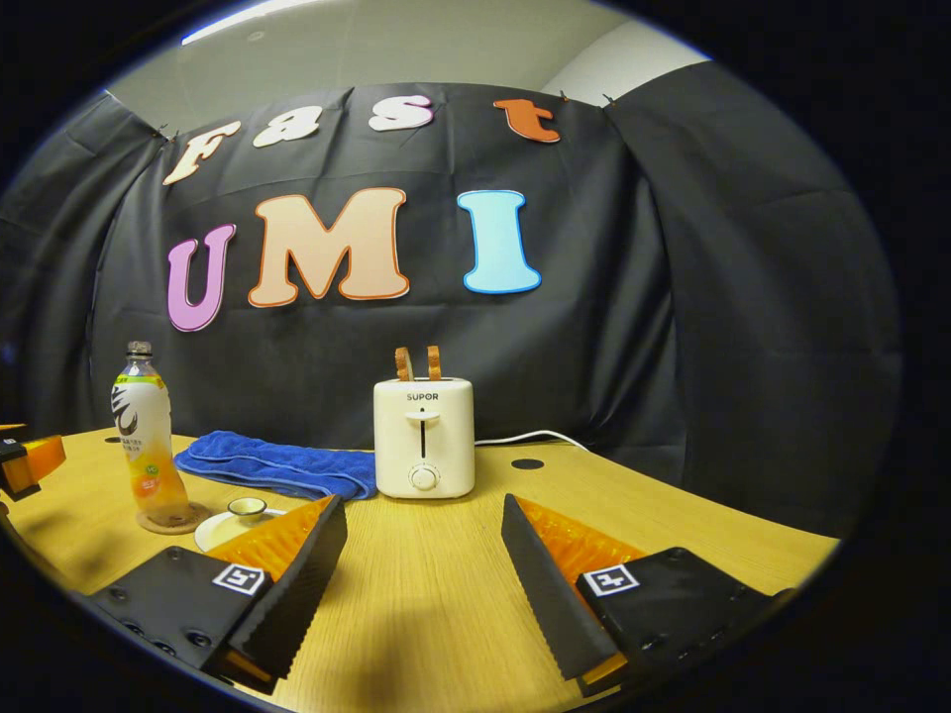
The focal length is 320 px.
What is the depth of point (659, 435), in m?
0.619
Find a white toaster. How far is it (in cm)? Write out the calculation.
Pixel: (424, 409)
Edge pixels: (374, 438), (474, 438)
Apparent span = 474 - 374 = 100 px
True span: about 13.0 cm
Depth = focal length * true span / apparent span = 320 * 13.0 / 100 = 41.6 cm
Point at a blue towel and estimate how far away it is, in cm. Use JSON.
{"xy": [314, 473], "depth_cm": 41.7}
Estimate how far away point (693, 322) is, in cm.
55.9
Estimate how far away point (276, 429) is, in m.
0.755
